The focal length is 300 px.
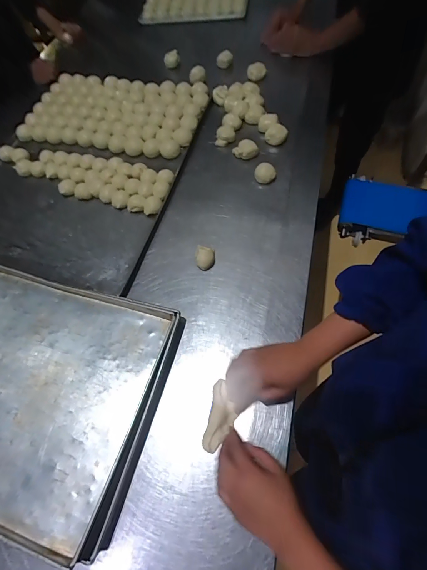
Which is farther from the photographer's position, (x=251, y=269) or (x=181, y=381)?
(x=251, y=269)

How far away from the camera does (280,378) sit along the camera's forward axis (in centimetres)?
45.6

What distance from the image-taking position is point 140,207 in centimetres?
69.9

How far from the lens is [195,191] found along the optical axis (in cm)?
73.2

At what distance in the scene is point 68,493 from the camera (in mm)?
446

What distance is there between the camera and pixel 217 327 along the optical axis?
575 mm

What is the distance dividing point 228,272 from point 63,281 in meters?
0.345

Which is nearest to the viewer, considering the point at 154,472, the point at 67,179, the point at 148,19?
the point at 154,472

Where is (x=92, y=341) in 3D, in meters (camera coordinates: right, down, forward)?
(-0.226, 0.106, 0.564)

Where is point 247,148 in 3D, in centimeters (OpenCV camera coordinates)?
(8.4, -33.5, 74.4)

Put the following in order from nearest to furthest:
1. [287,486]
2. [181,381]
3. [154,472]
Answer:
[287,486]
[154,472]
[181,381]

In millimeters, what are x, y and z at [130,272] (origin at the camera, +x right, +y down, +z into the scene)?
(-176, -26, 645)

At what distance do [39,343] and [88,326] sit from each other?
91mm

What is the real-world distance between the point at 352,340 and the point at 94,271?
51.5cm

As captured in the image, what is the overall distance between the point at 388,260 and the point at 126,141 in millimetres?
707

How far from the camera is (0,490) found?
44.9 centimetres

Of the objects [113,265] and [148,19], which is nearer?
[113,265]

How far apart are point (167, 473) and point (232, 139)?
0.739 m

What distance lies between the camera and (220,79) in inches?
49.58

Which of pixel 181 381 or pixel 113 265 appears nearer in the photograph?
pixel 181 381

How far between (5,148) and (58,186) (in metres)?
0.220

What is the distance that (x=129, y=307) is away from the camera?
59.2cm

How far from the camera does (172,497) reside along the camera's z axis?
45.7 centimetres
